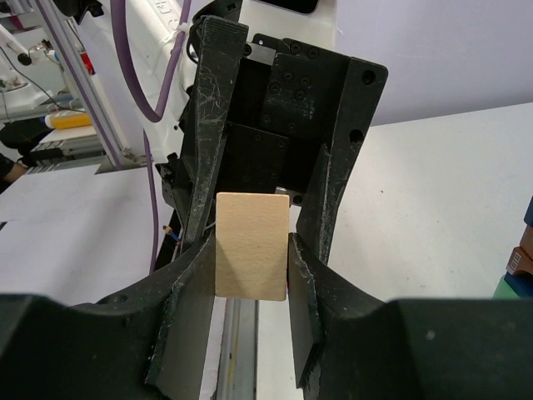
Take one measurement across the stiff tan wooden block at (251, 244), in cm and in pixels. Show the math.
True size ≈ 4.4 cm
Endpoints: (249, 298), (253, 193)
Size in pixels = sqrt((253 - 249)^2 + (298 - 193)^2) = 105 px
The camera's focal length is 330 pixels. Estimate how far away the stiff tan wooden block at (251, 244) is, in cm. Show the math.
Distance = focal length * true size / size in pixels = 330 * 4.4 / 105 = 13.8 cm
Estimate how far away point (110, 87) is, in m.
0.713
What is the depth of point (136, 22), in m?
0.313
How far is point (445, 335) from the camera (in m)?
0.032
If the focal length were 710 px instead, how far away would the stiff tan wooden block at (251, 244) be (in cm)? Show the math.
Distance = focal length * true size / size in pixels = 710 * 4.4 / 105 = 29.8 cm
